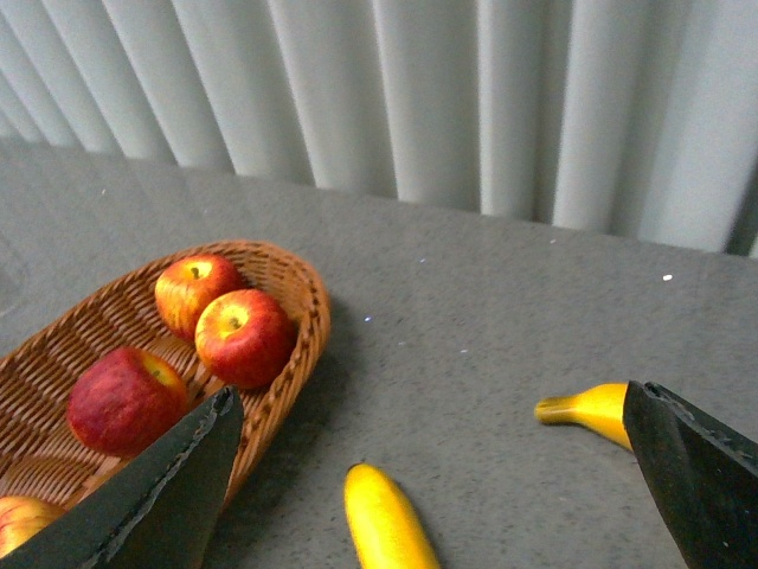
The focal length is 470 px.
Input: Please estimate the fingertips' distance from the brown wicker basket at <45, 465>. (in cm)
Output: 38.1 cm from the fingertips.
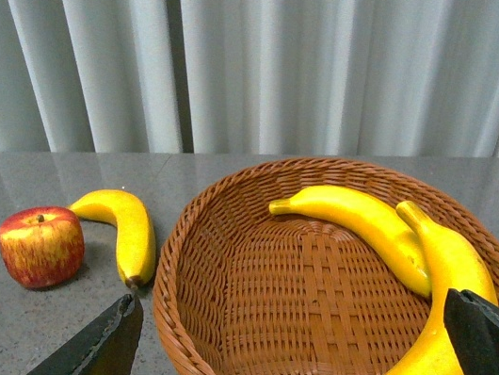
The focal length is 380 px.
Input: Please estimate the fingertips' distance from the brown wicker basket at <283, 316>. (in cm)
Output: 20.6 cm from the fingertips.
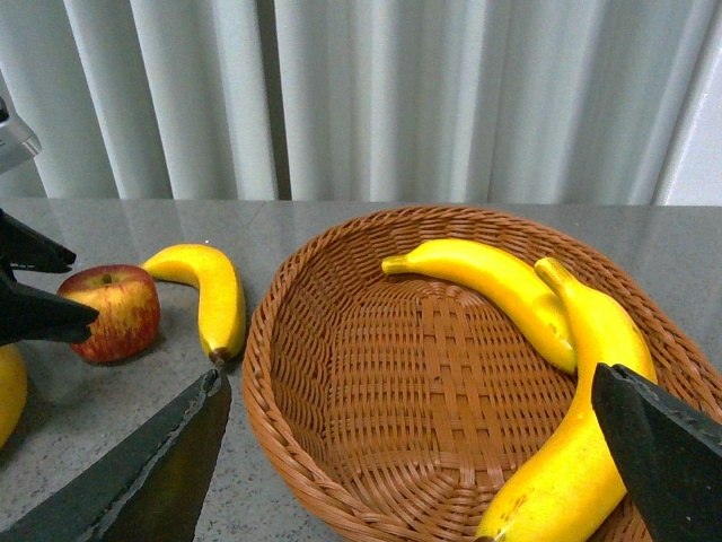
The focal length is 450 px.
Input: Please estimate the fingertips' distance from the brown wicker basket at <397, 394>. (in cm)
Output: 20.5 cm from the fingertips.
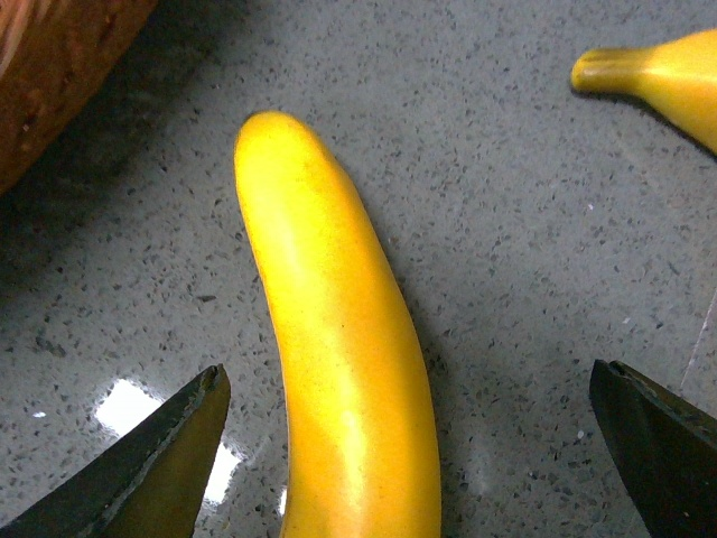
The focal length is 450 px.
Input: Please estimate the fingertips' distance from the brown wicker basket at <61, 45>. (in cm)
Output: 14.4 cm from the fingertips.
